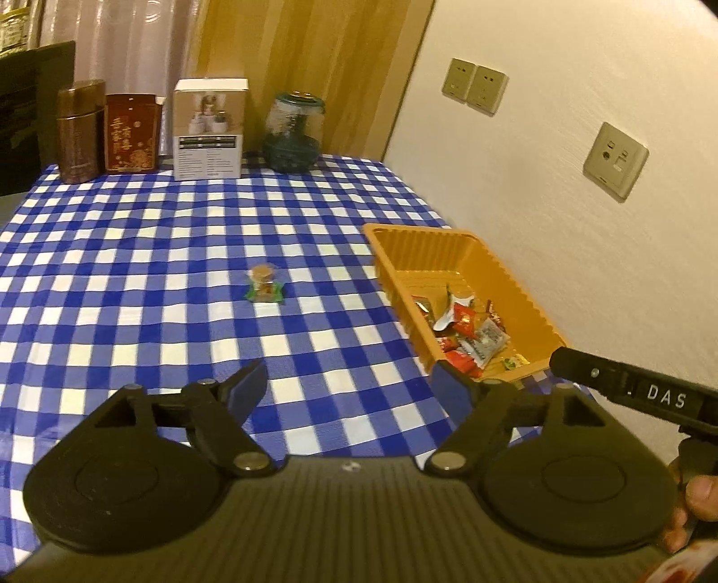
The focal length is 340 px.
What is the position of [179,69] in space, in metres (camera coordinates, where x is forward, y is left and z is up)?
(1.116, 0.750, 0.947)

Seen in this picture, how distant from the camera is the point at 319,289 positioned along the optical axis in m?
0.438

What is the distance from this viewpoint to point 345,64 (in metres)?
0.661

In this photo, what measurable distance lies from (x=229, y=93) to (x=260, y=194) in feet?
0.662

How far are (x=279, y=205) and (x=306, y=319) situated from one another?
270 millimetres

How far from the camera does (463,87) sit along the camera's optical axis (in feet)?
1.915

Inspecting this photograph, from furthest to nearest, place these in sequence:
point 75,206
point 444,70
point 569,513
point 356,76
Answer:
point 356,76, point 444,70, point 75,206, point 569,513

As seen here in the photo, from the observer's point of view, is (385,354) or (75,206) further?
(75,206)

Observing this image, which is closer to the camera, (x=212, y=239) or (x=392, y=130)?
(x=212, y=239)

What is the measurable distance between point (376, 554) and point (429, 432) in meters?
0.304

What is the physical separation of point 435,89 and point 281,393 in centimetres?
70.8

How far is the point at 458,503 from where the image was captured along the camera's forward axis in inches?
1.86

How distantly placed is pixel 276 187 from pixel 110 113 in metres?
0.379

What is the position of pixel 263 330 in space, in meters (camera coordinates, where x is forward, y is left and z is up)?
(0.363, 0.095, -0.053)

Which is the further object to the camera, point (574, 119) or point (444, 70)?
point (444, 70)

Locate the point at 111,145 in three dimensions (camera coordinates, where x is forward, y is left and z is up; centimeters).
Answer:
(48.9, 46.3, 26.9)

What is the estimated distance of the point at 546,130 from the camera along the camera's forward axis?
43.8cm

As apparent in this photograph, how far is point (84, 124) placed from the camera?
0.427 m

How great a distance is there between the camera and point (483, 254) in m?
0.506

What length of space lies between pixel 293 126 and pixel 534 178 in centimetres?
46.6

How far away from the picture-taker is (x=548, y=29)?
37.3cm

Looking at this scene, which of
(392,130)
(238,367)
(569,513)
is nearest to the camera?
(569,513)

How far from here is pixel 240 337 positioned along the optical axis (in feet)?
1.143
